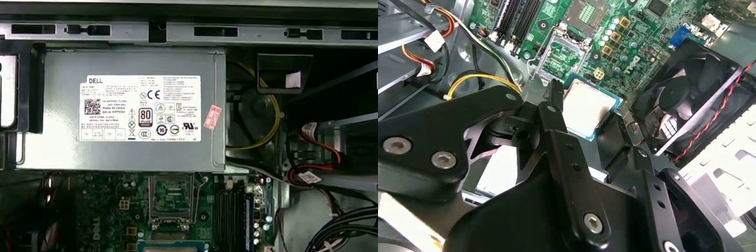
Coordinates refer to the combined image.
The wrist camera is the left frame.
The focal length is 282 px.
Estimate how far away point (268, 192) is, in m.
0.320
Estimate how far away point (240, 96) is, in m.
0.328
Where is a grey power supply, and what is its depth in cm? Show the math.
Location: (134, 106)
Edge pixels: (43, 106), (223, 110)
Size in the image = sqrt((223 - 43)^2 + (110 - 106)^2) = 180 px
Real size: about 11.5 cm
Distance = focal length * real size / size in the image = 282 * 11.5 / 180 = 18.0 cm
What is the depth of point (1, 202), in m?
0.168
